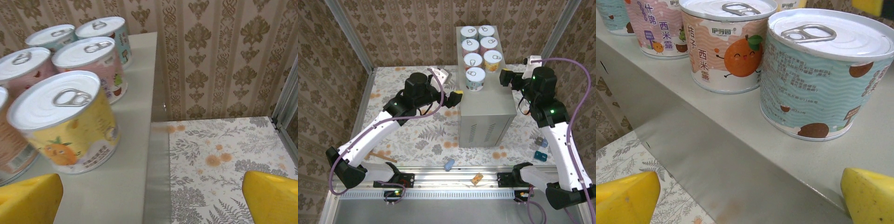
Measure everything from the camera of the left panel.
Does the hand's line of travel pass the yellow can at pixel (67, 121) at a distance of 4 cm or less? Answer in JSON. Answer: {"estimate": false}
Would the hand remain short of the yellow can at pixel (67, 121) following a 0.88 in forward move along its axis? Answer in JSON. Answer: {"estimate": true}
